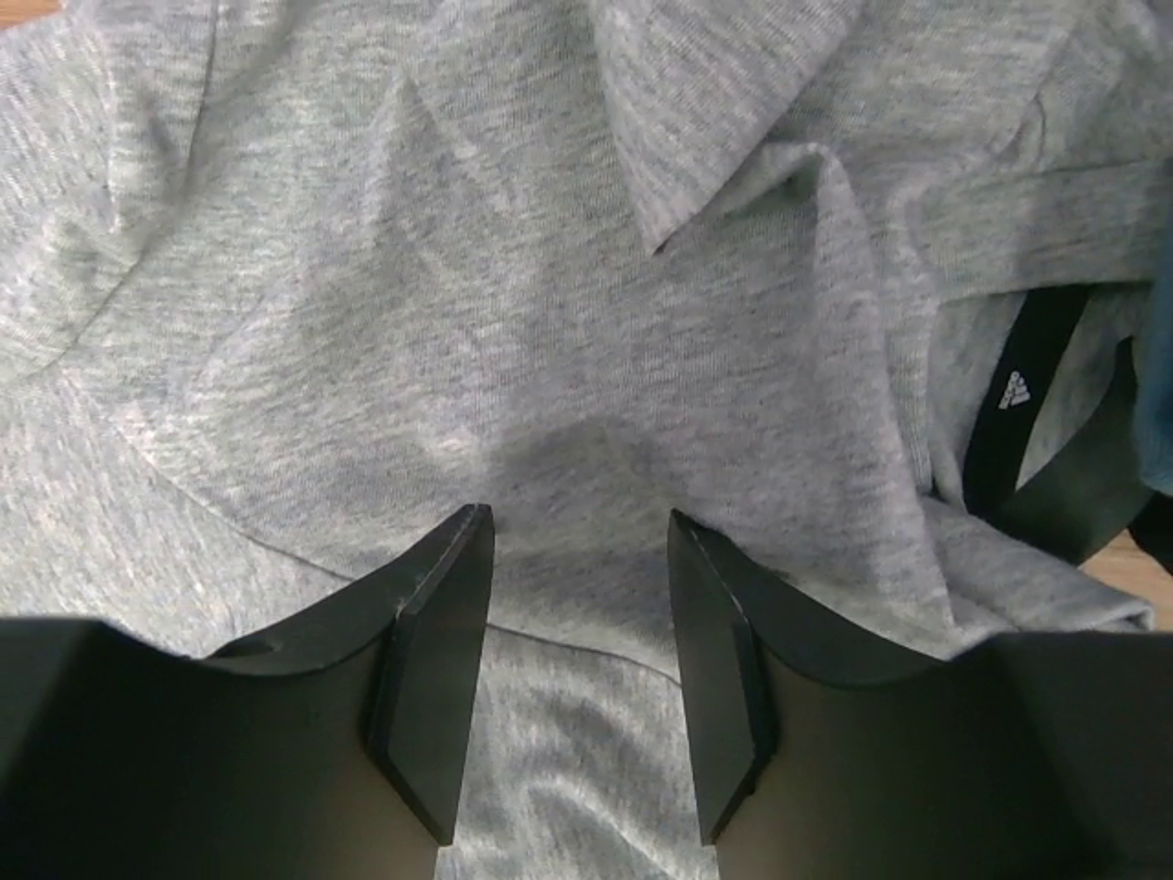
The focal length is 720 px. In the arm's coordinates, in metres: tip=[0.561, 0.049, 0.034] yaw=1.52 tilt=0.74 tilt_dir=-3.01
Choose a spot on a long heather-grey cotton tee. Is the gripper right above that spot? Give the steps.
Long heather-grey cotton tee: pixel (360, 266)
Where the gripper would land: (585, 512)
Error right in the picture ~ -0.049 m
Error up in the picture ~ 0.054 m
Picture right, in the arm's axes = (cos(yaw), sin(yaw)) = (cos(1.52), sin(1.52)) = (0.051, 0.999)
Picture up, in the arm's axes = (-sin(yaw), cos(yaw)) = (-0.999, 0.051)
Move = error right * picture right + error up * picture up = -0.049 * (0.051, 0.999) + 0.054 * (-0.999, 0.051) = (-0.056, -0.046) m
New position = tip + move = (0.561, 0.049) + (-0.056, -0.046) = (0.505, 0.003) m
Distance to move = sqrt((-0.056)**2 + (-0.046)**2) = 0.072 m
Lined up (within 0.02 m)? 0.072 >= 0.02, so no
